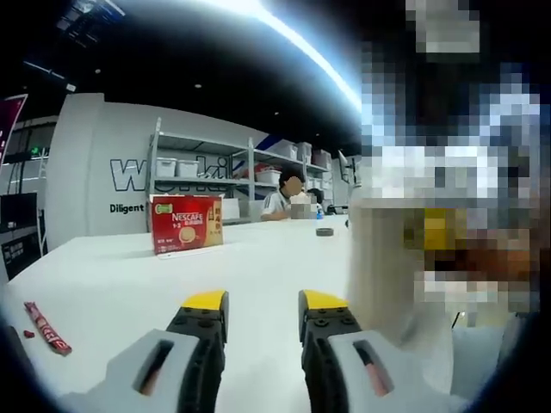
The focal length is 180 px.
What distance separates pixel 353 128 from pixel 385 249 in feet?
15.205

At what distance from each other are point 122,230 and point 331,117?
4.269 m

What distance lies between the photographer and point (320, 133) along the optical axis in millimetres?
4166

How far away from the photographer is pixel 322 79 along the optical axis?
2163mm

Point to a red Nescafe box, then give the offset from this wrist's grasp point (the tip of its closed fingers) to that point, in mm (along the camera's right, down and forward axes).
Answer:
(187, 224), offset (-253, -2, 405)

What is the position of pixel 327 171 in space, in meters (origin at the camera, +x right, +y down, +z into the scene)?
(1.618, -1.023, 4.783)

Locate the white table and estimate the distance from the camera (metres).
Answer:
(129, 275), 0.280 metres

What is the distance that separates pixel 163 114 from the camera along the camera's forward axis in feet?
7.530

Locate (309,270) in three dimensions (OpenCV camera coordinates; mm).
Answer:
(83, 127, 354)

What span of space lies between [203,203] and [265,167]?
338.7cm

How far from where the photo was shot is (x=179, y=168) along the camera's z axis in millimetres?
2091

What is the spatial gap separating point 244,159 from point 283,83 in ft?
5.343

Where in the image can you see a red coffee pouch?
(47,327)

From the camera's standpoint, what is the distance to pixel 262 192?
3.659 meters

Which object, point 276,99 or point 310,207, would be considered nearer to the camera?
point 310,207

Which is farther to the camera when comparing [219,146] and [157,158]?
[219,146]

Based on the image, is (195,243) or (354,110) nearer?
(195,243)

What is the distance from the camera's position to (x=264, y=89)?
2.430 metres

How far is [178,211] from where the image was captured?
508mm

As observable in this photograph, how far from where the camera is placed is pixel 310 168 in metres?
4.273
